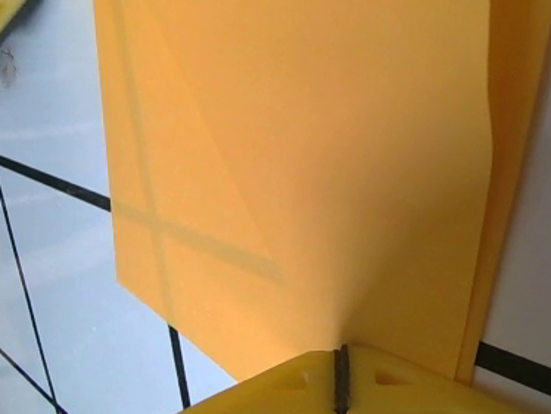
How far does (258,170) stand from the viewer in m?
0.10

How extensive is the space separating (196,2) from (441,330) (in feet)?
0.21

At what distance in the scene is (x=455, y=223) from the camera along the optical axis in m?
0.07

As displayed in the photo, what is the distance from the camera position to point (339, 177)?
8.3 cm

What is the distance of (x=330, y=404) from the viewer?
0.07 meters

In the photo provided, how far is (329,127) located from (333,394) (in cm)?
3.6

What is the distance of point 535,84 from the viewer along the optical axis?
58 mm

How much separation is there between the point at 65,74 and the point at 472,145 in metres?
0.11

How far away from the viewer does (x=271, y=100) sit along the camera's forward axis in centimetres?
8.9

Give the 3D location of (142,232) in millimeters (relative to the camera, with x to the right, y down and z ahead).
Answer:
(-30, 5, 136)

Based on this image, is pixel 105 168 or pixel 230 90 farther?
pixel 105 168

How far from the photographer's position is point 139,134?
0.12 m

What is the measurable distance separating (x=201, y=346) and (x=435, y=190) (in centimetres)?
7.8

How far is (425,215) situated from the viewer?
0.243 feet

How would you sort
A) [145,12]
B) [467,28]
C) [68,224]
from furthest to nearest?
[68,224] → [145,12] → [467,28]

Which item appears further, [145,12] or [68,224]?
[68,224]

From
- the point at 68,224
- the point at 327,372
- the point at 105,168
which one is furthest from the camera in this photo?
the point at 68,224

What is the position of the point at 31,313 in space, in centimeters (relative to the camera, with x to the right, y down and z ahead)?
(-8.9, 3.8, 22.4)

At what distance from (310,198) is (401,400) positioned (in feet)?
0.10

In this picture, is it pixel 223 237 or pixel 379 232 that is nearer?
pixel 379 232

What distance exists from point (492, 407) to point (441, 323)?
1.2 cm

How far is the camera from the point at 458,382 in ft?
0.25

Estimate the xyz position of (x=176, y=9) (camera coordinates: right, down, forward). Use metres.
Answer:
(-0.017, -0.034, 0.099)
